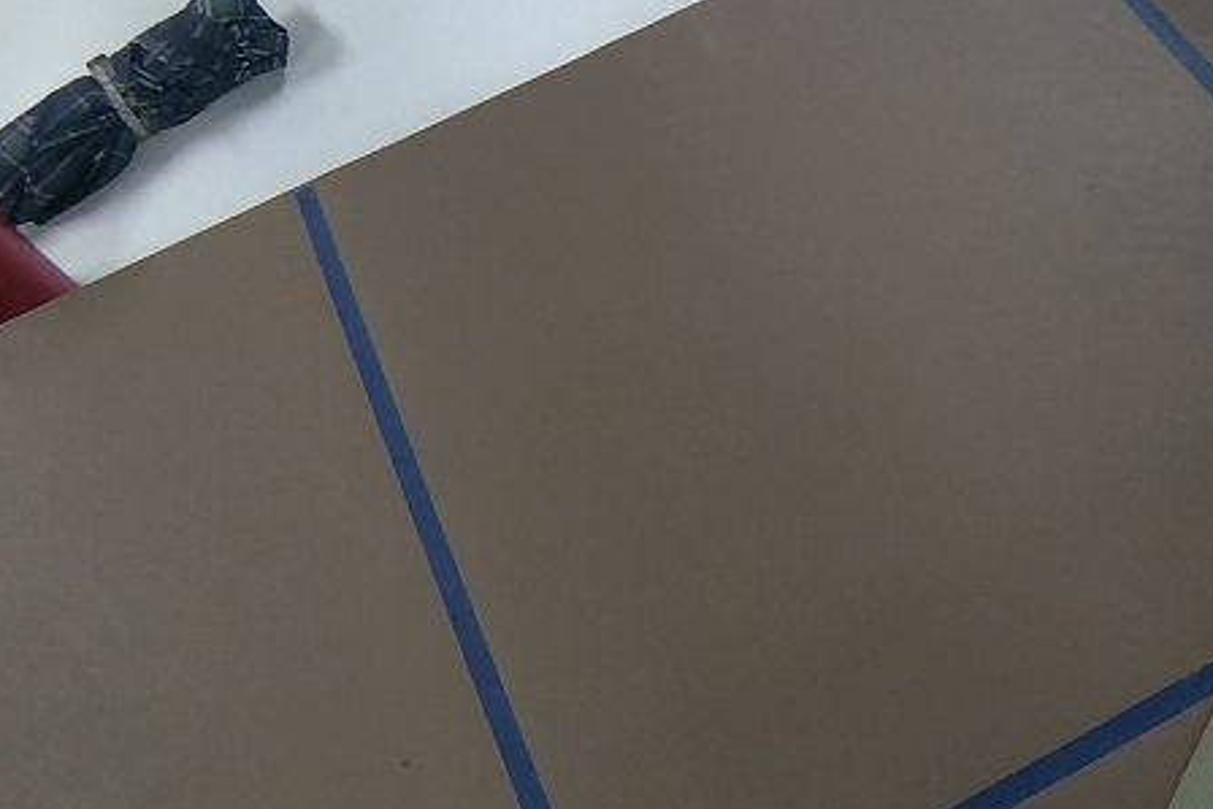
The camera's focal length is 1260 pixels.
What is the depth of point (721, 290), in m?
0.560
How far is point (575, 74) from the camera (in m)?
0.628
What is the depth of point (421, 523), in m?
0.525
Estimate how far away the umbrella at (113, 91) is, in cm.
74.0
